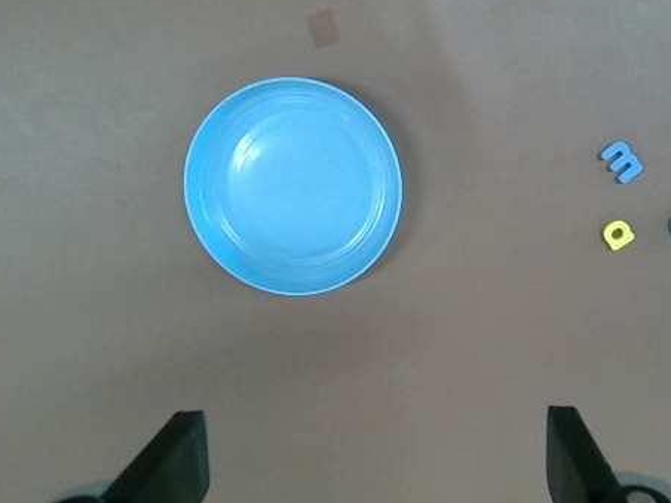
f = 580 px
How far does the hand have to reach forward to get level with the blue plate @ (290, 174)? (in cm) 37.7 cm
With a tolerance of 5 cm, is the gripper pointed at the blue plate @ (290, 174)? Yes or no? no
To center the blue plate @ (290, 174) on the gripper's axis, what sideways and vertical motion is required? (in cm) 10.7 cm left, then 5.5 cm up
